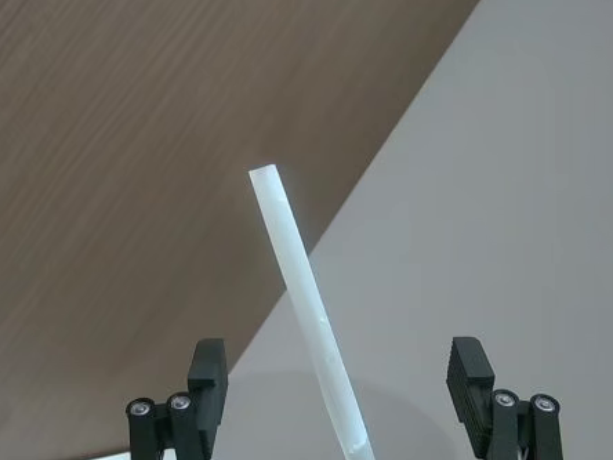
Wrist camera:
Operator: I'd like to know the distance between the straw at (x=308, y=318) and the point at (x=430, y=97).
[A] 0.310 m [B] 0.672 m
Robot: B
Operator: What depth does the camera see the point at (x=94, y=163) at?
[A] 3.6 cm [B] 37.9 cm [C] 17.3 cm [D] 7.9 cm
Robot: B
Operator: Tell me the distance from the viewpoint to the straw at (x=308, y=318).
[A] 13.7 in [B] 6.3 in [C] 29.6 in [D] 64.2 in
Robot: B
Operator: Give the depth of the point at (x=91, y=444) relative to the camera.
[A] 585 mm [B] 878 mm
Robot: A
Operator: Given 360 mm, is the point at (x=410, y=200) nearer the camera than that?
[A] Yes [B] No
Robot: B
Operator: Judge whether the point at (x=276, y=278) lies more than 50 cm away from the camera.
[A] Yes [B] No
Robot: A
